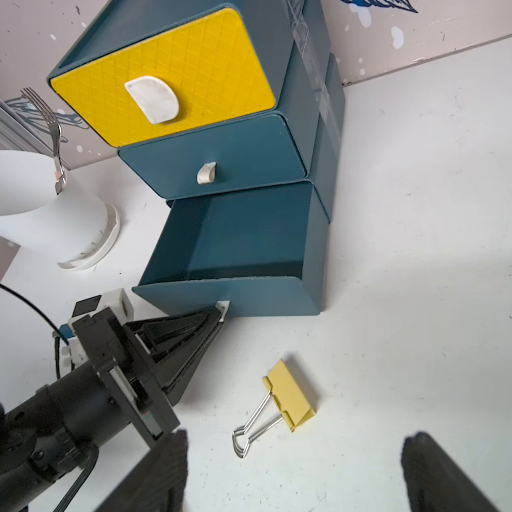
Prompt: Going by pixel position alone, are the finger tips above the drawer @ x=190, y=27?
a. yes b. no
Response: b

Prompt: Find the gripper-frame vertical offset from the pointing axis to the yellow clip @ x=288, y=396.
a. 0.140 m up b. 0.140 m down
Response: b

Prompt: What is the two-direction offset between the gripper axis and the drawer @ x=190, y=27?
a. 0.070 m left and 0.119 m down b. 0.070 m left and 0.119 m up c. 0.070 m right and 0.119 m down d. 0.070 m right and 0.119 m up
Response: b

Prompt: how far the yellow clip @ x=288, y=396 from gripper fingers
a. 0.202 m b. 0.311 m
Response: a

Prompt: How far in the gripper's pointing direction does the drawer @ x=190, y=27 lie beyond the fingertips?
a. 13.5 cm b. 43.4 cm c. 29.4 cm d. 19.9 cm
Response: d

